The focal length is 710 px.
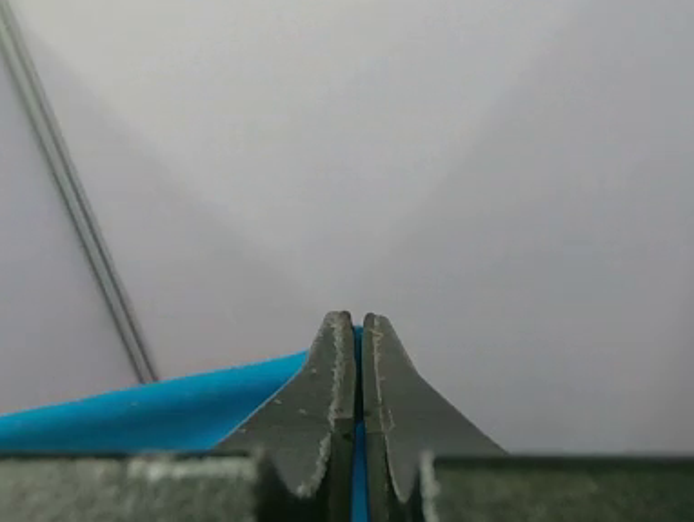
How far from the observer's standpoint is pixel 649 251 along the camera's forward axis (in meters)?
0.809

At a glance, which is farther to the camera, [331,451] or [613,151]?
[613,151]

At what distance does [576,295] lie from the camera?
872mm

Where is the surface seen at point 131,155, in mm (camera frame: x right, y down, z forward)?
(-320, -157, 1063)

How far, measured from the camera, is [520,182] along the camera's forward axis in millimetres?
835

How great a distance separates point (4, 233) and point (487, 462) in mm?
1130

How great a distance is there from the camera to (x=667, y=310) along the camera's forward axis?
833mm

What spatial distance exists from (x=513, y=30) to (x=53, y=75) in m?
0.689

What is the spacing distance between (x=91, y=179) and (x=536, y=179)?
2.253 ft

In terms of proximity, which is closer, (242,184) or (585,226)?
(585,226)

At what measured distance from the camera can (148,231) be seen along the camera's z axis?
111.6cm

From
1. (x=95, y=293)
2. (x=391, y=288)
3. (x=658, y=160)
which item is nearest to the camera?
(x=658, y=160)

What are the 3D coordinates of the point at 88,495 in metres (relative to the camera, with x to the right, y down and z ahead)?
(-0.012, 0.011, 0.034)

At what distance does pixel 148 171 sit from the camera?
3.494ft

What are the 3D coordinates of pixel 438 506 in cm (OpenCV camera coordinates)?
(0.4, 1.2, 3.5)

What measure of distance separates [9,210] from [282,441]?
1090 mm

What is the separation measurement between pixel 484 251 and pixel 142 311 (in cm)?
60.4

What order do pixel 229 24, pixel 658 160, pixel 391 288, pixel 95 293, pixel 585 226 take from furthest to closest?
pixel 95 293 > pixel 391 288 > pixel 229 24 > pixel 585 226 > pixel 658 160

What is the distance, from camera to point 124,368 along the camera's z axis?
1.212 metres

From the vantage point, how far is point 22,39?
1062mm

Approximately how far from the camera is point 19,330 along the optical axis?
1.051m

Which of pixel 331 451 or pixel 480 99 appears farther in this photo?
pixel 480 99

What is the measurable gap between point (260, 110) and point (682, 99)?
0.513m
